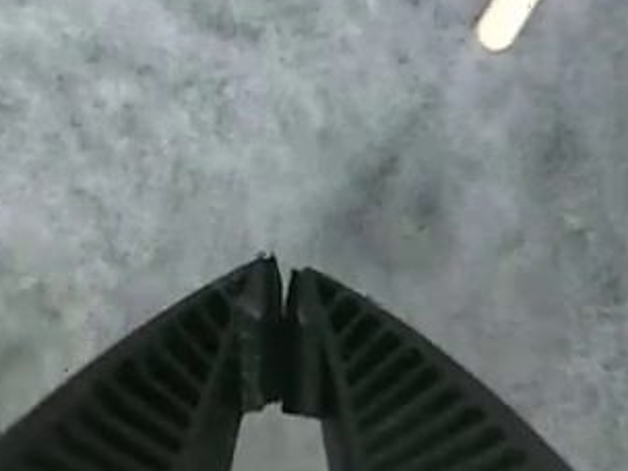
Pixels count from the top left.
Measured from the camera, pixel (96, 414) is 10.0 cm away.
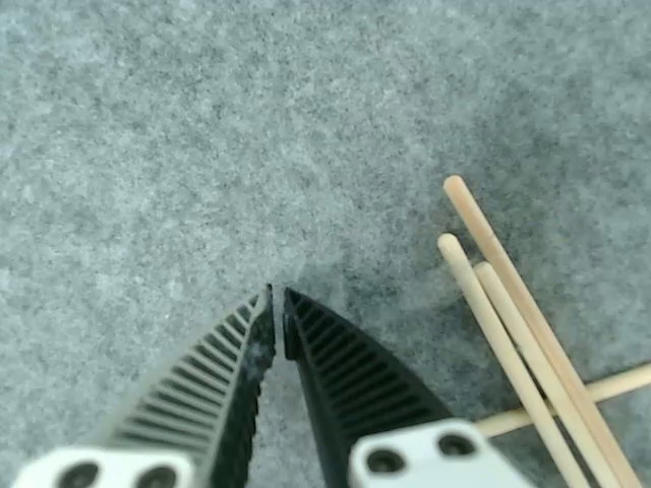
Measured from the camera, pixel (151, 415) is 8.2 cm away.
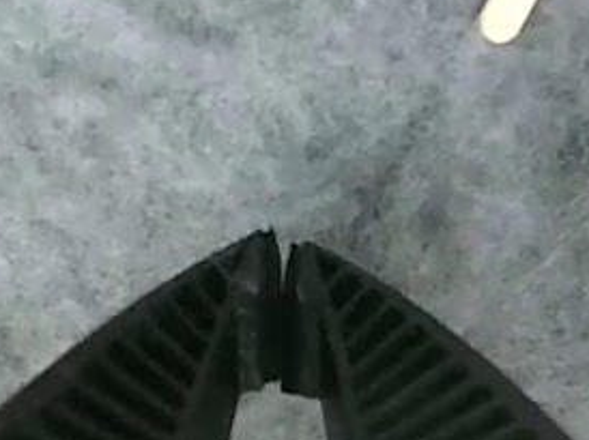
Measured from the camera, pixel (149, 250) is 13.3 cm away.
